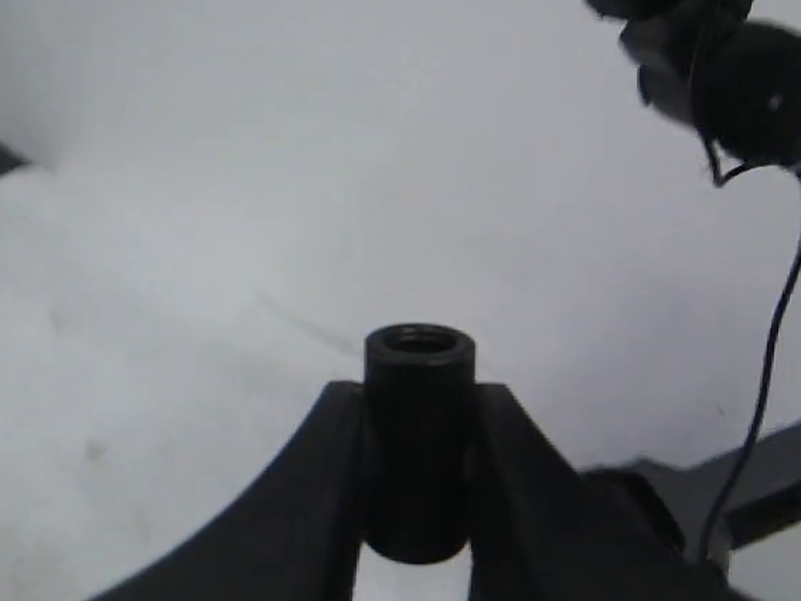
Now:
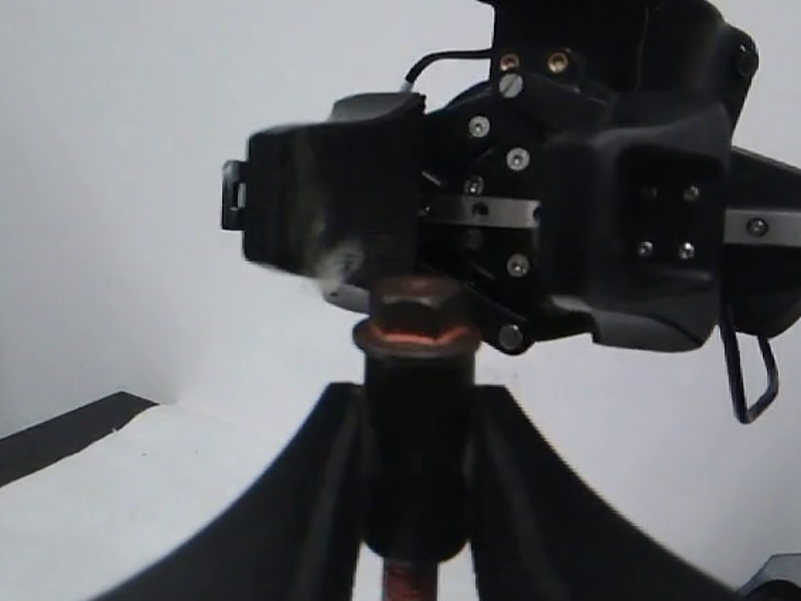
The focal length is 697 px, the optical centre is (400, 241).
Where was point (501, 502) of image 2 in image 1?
on the gripper
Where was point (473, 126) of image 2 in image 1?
moved
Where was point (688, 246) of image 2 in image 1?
moved
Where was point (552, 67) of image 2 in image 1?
moved
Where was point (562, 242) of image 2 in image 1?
moved
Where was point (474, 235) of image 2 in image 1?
moved
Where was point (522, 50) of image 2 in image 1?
moved
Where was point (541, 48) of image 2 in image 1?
moved
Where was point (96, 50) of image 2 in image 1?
out of view
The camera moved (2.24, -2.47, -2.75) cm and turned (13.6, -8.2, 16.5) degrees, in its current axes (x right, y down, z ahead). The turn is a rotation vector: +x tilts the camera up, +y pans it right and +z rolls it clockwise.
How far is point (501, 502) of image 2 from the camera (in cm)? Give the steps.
Same point in image 1: it moves with the camera, so can't triangulate
Depth ≈ 8.7 cm
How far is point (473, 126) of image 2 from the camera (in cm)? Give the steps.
Same point in image 1: it moved, so can't triangulate
Depth ≈ 19.1 cm
